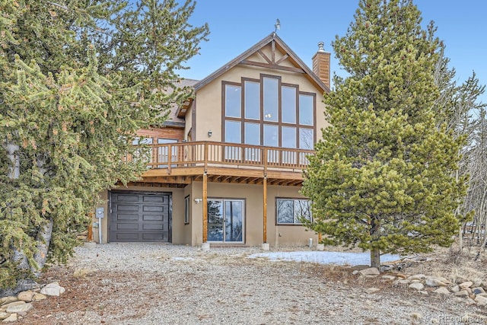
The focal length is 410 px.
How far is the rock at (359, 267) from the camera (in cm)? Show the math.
Edges: (350, 268), (370, 266)
Actual span ≈ 37.2 cm
Apparent span = sqrt((370 - 350)^2 + (268 - 266)^2) = 20 px
Depth = focal length * actual span / apparent span = 410 * 37.2 / 20 = 762.6 cm
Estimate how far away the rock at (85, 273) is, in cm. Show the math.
Edges: (73, 273), (93, 272)
Actual span ≈ 34.8 cm
Apparent span = sqrt((93 - 73)^2 + (273 - 272)^2) = 20 px
Depth = focal length * actual span / apparent span = 410 * 34.8 / 20 = 713.4 cm
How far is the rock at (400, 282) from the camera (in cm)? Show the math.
Edges: (392, 282), (409, 282)
Actual span ≈ 26.1 cm
Apparent span = 409 - 392 = 17 px
Depth = focal length * actual span / apparent span = 410 * 26.1 / 17 = 629.5 cm
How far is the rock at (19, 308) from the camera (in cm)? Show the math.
Edges: (6, 307), (32, 307)
Actual span ≈ 30.2 cm
Apparent span = 32 - 6 = 26 px
Depth = focal length * actual span / apparent span = 410 * 30.2 / 26 = 476.2 cm
